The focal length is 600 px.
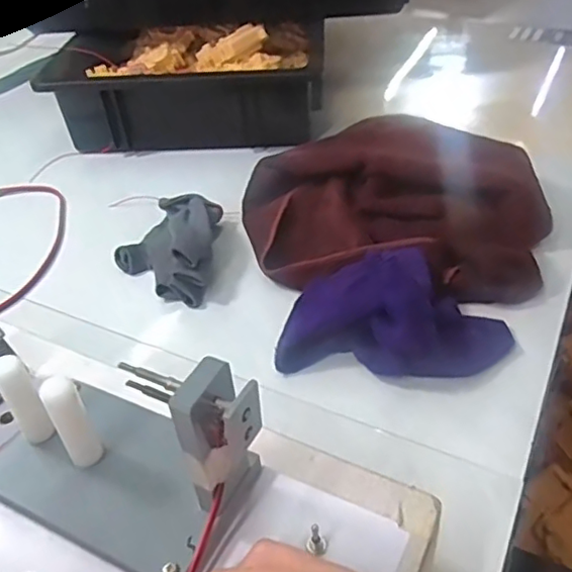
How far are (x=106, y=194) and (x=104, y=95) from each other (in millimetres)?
109

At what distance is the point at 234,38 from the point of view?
2.353 feet

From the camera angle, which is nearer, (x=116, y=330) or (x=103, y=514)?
(x=103, y=514)

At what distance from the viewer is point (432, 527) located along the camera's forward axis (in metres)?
0.264

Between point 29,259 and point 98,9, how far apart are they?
1.126 feet

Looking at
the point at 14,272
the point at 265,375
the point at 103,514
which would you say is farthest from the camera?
the point at 14,272

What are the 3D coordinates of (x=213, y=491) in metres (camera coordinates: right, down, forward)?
(-0.030, 0.086, 0.252)

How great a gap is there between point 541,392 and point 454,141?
0.250 m

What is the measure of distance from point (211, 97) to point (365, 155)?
0.686ft

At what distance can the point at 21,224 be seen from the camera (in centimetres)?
59.4

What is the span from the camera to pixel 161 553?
25.7cm

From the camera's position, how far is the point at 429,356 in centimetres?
39.5

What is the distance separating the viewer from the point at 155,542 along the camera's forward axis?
10.28 inches

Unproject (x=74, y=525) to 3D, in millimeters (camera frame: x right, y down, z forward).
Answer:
(-94, 107, 270)

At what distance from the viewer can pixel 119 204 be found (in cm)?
61.5

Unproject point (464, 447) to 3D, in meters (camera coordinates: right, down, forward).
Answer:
(0.111, 0.101, 0.374)

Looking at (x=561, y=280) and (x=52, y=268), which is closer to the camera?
(x=561, y=280)

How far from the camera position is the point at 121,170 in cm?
66.6

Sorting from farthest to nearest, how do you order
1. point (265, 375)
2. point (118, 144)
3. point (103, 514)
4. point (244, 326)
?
point (118, 144)
point (244, 326)
point (265, 375)
point (103, 514)

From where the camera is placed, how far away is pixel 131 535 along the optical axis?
0.868ft

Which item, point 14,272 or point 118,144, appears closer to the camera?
point 14,272

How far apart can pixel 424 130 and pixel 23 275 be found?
1.270 ft

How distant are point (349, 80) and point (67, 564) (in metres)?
0.797
